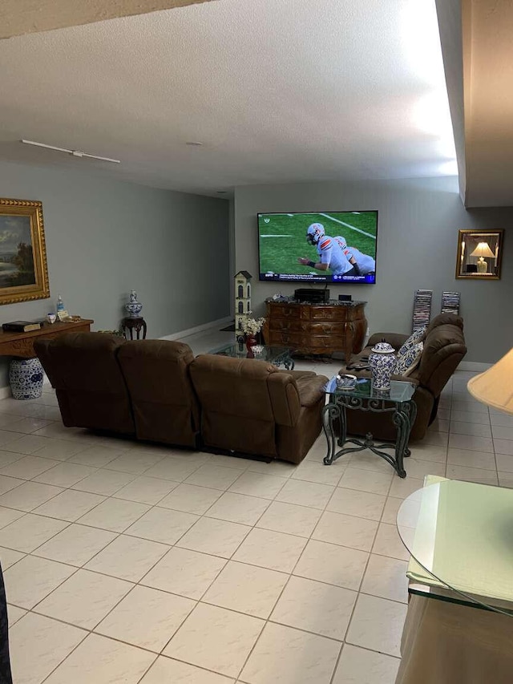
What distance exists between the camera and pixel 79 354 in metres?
3.82

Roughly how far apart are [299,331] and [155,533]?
4346mm

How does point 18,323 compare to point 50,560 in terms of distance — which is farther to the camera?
point 18,323

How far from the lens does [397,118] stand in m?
3.41

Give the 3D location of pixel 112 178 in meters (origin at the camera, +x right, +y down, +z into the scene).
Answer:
(-1.95, -2.22, 6.70)

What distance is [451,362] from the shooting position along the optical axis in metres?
3.80

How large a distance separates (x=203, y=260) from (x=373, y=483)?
6.65 m

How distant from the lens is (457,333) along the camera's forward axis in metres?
4.23

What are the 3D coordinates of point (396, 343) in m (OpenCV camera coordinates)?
(1.60, 0.02, 5.66)

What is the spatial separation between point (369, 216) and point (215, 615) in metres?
5.60

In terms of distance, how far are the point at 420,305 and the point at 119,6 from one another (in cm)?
616

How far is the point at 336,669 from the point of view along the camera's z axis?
194cm

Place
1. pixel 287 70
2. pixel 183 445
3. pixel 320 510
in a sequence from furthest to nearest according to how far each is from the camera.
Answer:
pixel 183 445 > pixel 320 510 > pixel 287 70

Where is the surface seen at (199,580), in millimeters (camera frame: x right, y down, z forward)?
(-280, 1184, 2445)

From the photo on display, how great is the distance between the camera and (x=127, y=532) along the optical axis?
2850mm

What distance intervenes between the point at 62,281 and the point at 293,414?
4.08 m

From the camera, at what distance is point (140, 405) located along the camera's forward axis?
12.8 feet

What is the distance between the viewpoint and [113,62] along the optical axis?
7.97ft

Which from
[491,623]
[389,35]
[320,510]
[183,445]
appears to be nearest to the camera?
[491,623]

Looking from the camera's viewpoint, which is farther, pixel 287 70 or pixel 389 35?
pixel 287 70

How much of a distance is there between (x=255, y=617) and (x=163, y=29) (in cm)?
258

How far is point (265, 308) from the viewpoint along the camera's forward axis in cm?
748

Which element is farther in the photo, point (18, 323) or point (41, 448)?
point (18, 323)
